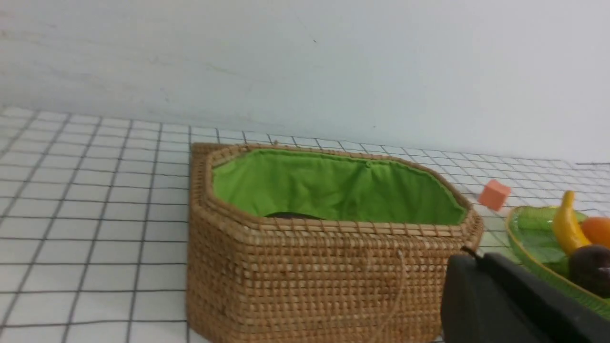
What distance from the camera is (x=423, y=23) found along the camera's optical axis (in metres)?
0.766

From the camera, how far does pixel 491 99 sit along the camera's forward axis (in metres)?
0.903

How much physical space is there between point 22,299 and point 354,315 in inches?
11.11

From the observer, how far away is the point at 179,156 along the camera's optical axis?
673 millimetres

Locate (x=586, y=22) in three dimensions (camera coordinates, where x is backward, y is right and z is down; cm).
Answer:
(-84.7, 54.7, -30.5)

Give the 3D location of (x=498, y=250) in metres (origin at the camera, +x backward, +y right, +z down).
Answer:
(-0.586, 0.257, 0.100)

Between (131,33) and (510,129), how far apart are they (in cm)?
79.0

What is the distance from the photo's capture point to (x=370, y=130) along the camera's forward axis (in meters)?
0.872

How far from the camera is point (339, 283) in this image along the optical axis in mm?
339

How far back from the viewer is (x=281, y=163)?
45.4cm

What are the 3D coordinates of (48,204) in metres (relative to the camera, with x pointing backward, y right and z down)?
(-0.489, -0.294, 0.031)

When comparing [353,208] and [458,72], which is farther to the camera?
[458,72]

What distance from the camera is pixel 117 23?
65.5 cm

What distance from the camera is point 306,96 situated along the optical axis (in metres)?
0.796

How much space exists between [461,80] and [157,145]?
0.587m

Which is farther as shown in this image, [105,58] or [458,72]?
[458,72]

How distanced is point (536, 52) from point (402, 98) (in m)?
0.283

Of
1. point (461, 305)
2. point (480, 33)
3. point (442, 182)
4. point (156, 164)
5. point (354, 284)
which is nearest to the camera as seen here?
point (461, 305)

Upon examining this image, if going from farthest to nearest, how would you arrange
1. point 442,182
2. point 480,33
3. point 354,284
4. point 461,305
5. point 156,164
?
point 480,33
point 156,164
point 442,182
point 354,284
point 461,305

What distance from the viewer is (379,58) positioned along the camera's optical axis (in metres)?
0.787

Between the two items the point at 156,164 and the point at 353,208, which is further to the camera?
the point at 156,164

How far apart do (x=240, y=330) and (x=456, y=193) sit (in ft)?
0.787

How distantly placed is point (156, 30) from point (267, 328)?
522 mm
